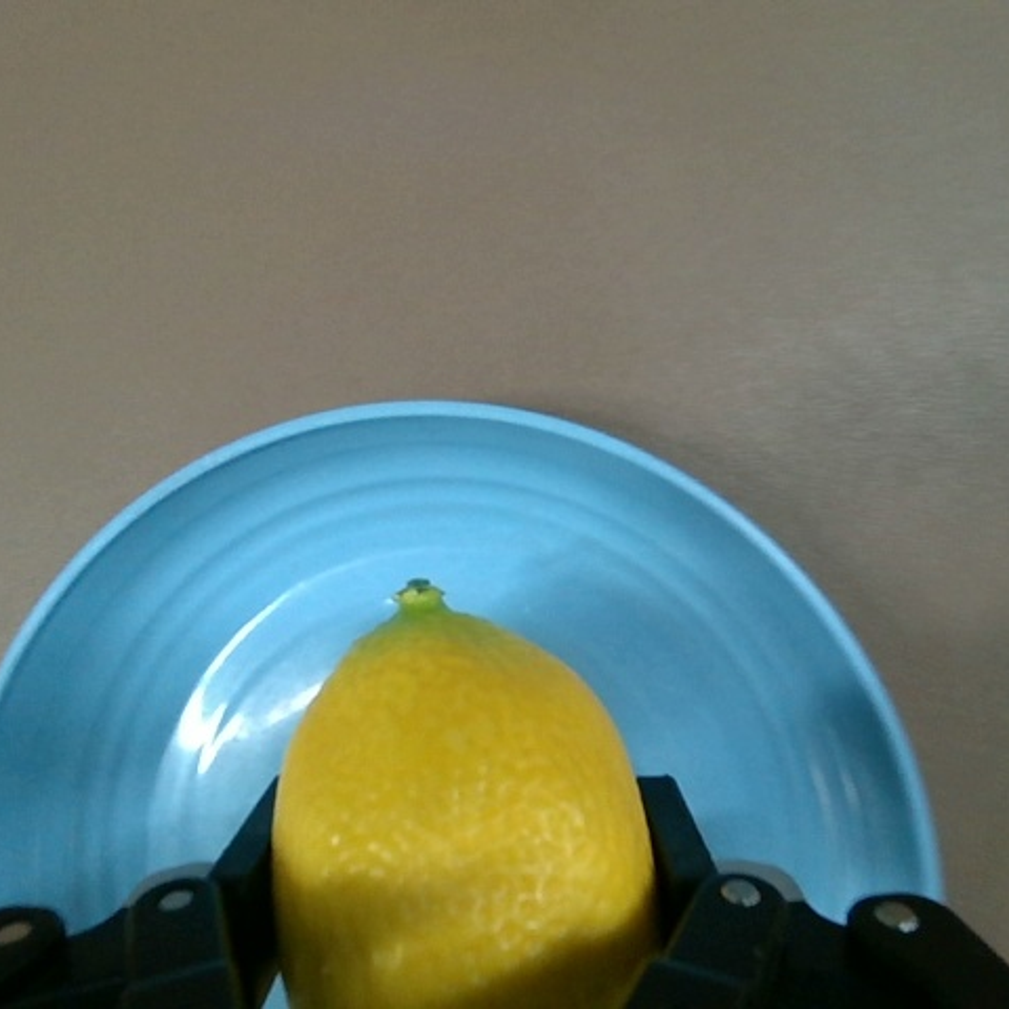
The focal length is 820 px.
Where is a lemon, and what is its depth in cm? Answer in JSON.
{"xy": [463, 850], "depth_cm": 10.5}
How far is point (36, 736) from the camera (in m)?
0.16
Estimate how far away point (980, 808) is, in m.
0.17
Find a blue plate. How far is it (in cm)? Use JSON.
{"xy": [158, 677], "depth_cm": 16.9}
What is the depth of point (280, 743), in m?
0.17
